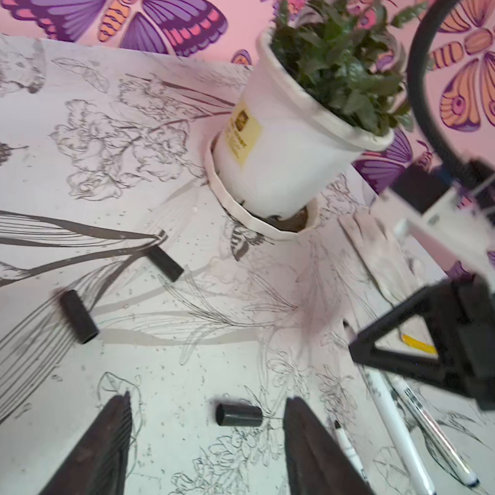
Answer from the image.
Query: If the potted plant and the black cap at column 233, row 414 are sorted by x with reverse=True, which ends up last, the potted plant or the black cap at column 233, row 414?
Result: the black cap
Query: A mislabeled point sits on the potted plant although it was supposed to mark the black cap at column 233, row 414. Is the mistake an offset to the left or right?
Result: right
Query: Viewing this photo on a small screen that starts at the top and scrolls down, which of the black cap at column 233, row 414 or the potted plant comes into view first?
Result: the potted plant
